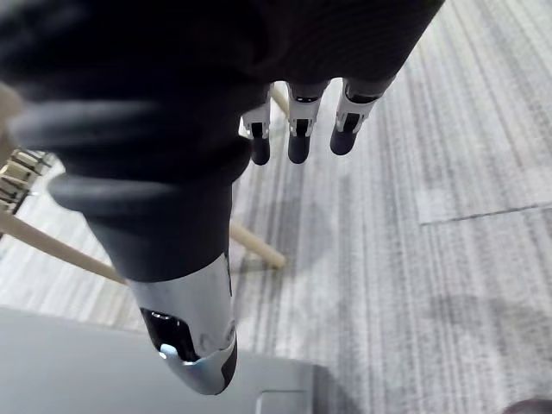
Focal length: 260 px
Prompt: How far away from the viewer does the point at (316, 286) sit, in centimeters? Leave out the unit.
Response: 39.2

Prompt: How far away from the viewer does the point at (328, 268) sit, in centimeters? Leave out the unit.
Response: 39.4

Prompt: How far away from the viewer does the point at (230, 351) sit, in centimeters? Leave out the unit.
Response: 7.6

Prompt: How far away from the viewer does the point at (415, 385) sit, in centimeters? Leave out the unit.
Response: 27.2

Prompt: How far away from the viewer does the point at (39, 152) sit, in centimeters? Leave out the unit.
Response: 4.4

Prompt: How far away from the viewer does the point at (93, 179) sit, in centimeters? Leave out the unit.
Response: 4.4

